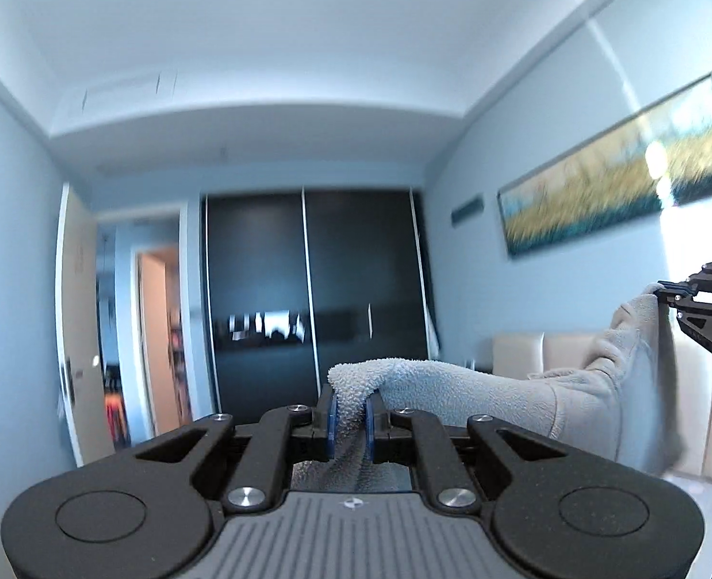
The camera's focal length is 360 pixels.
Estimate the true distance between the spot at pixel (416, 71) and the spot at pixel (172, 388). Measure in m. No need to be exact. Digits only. 3.9
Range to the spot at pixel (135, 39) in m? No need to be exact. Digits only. 1.2
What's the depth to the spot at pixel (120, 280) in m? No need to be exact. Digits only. 3.2
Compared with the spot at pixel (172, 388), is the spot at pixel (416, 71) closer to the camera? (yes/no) Yes.
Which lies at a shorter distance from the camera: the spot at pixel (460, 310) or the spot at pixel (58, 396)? spot at pixel (58, 396)
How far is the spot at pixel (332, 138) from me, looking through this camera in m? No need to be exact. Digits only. 2.2
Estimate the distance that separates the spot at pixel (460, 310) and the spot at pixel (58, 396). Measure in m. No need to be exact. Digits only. 2.7
